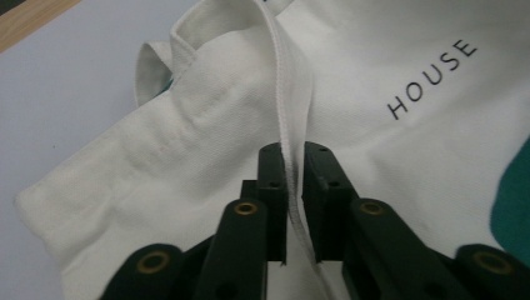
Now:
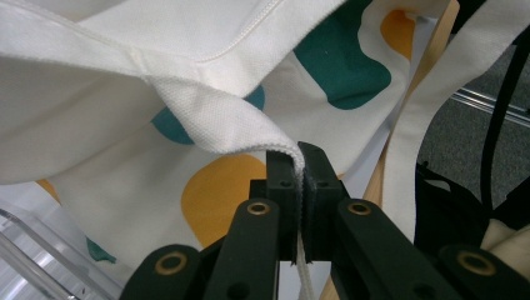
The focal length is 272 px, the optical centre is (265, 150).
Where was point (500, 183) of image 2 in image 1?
out of view
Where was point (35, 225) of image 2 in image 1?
out of view
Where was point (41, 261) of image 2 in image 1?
out of view
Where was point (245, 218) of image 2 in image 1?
on the gripper
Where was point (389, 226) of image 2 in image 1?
on the gripper
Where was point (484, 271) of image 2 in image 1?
on the gripper
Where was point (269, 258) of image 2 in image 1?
on the gripper
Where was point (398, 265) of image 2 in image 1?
on the gripper
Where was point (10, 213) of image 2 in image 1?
out of view
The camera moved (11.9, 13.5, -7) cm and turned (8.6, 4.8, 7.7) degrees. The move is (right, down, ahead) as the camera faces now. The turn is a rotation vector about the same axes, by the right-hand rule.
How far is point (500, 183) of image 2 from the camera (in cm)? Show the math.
In image 1: out of view, so can't triangulate
Depth: about 98.0 cm
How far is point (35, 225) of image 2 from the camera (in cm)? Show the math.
In image 1: out of view, so can't triangulate
Depth: about 17.3 cm
